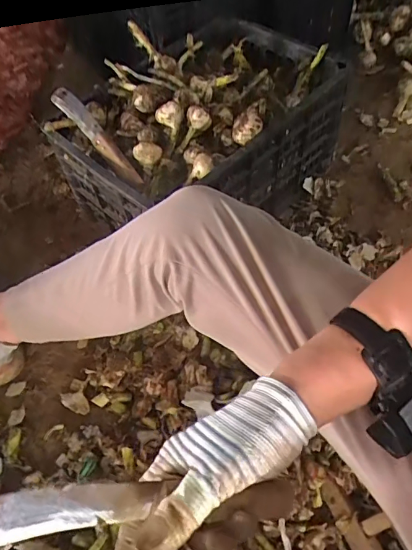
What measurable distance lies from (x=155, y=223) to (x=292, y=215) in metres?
0.435

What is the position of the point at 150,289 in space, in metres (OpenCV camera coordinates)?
(-0.066, 0.017, 0.511)

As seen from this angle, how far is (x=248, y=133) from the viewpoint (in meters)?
0.618

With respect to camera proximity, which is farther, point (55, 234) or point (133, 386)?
point (55, 234)

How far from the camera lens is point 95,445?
24.29 inches

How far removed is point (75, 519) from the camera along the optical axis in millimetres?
250

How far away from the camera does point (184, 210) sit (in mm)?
465

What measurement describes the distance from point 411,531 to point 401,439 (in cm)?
8.9

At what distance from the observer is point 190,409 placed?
0.591 metres

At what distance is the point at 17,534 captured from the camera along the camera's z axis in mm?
237

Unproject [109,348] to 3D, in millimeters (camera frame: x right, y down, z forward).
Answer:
(-157, 119, 691)

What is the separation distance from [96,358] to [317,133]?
57.5 cm

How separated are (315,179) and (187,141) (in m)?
0.344

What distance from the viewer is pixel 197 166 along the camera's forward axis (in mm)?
607

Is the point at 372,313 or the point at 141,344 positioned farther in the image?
the point at 141,344

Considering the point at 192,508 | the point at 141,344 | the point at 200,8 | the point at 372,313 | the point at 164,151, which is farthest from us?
the point at 200,8

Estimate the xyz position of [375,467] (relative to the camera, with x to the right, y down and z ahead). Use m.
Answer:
(0.143, 0.162, 0.360)

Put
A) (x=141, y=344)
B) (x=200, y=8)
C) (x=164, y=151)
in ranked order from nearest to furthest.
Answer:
1. (x=164, y=151)
2. (x=141, y=344)
3. (x=200, y=8)

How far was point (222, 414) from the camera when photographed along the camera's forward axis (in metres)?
0.300

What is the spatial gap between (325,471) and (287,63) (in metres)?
0.727

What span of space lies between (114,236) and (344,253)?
1.423 ft

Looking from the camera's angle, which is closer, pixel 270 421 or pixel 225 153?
pixel 270 421

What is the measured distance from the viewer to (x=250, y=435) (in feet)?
0.913
